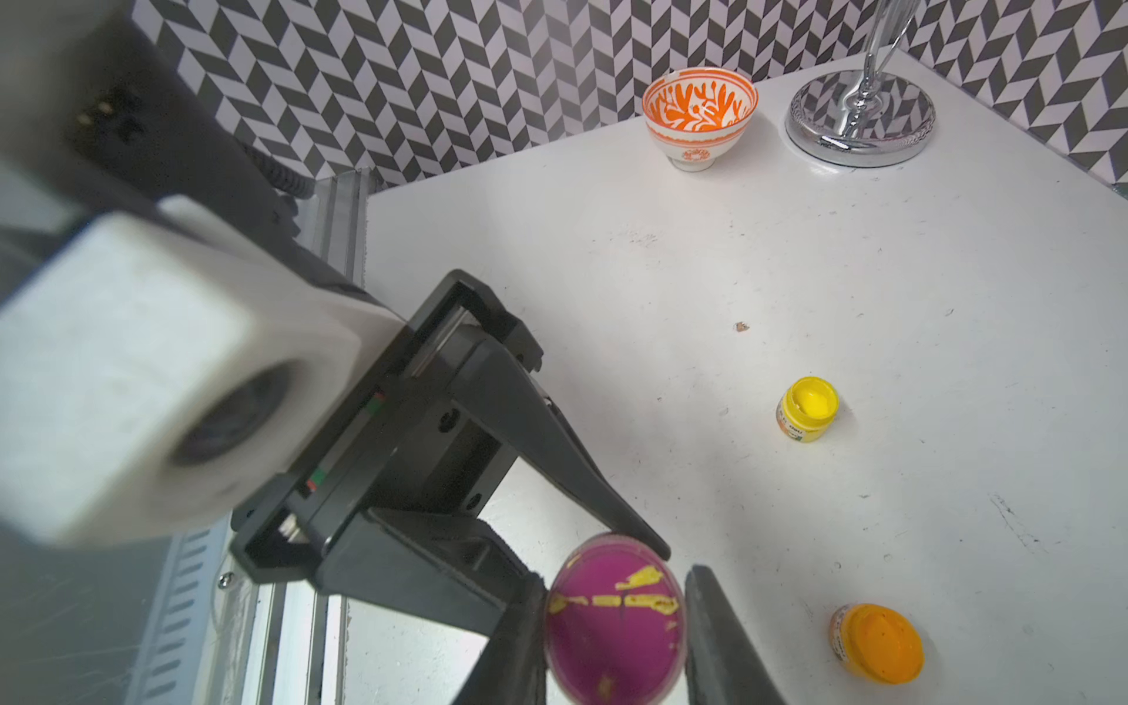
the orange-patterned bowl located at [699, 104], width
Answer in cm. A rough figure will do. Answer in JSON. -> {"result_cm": 11}
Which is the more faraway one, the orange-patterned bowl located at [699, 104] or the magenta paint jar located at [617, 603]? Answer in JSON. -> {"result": "orange-patterned bowl"}
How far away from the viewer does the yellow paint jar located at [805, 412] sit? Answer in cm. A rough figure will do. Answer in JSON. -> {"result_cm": 27}
